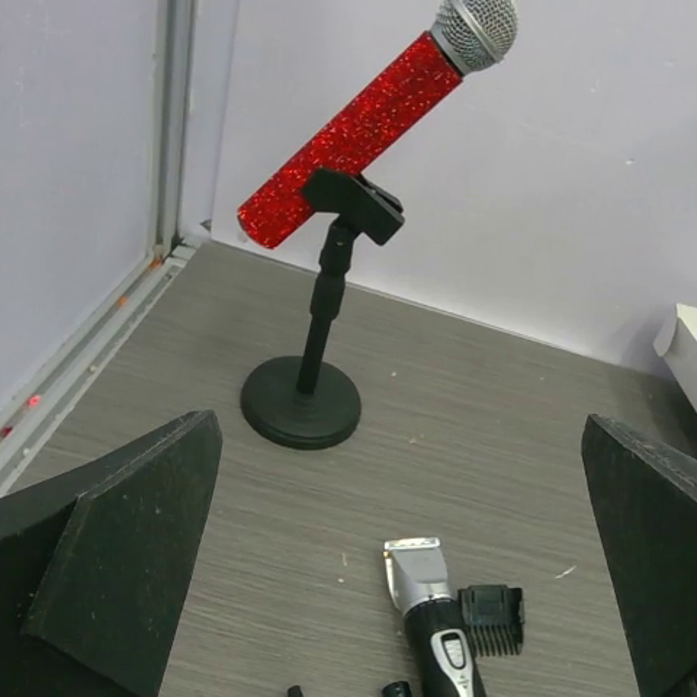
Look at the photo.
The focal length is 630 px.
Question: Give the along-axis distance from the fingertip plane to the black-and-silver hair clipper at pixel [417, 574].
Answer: 0.081 m.

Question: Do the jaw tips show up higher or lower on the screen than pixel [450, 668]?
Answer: Higher.

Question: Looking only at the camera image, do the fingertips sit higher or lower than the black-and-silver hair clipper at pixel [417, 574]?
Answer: Higher.

